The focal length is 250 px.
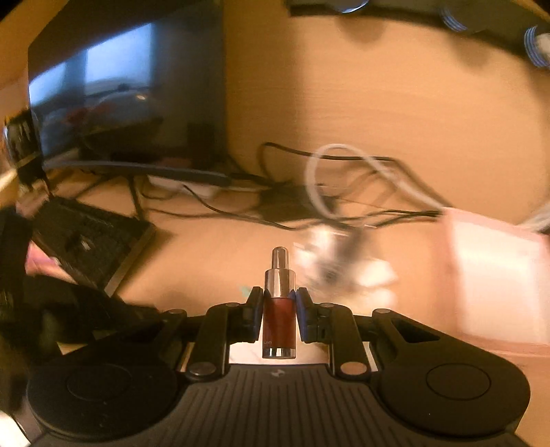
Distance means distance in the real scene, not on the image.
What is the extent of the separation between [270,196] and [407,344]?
0.339 meters

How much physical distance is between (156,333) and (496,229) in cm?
39.5

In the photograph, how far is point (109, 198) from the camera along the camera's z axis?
0.486 m

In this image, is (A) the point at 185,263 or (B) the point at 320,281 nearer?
(B) the point at 320,281

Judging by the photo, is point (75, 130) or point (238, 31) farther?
point (75, 130)

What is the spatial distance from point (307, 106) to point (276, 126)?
63 mm

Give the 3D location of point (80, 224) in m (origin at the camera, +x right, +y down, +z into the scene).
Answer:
(-0.339, -0.015, 0.345)

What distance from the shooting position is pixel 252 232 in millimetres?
372

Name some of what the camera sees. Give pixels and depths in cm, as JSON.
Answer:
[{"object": "upright red bottle", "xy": [278, 323], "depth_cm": 11.7}]

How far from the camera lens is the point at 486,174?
0.278 meters

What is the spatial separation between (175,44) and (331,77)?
0.213 meters

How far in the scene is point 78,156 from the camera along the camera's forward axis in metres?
0.422

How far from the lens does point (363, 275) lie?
0.270 metres

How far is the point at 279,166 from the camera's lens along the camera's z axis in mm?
429

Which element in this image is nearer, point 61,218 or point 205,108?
point 205,108

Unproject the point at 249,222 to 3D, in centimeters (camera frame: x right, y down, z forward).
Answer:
(-4.2, -1.5, 39.1)

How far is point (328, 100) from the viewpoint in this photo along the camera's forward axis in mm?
330

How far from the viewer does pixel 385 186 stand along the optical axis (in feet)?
1.217
